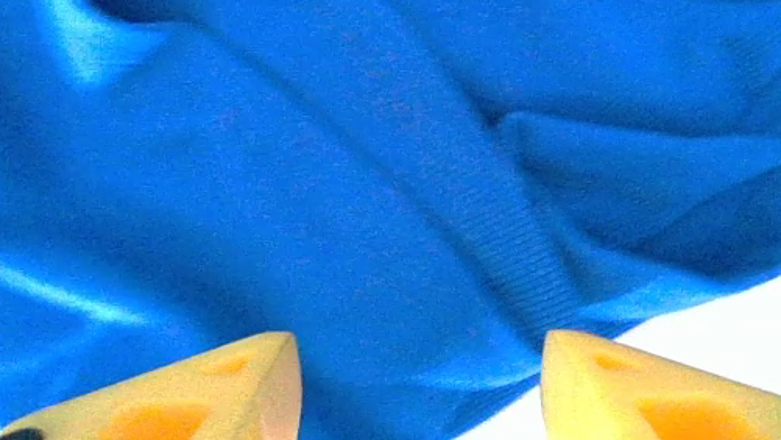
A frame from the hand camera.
The in-plane displacement between the gripper axis and the cloth @ 385,69 amounts to 1 cm to the left and 2 cm up.
Depth-wise, along the approach, the cloth @ 385,69 lies in front of the fingers by 8 cm.
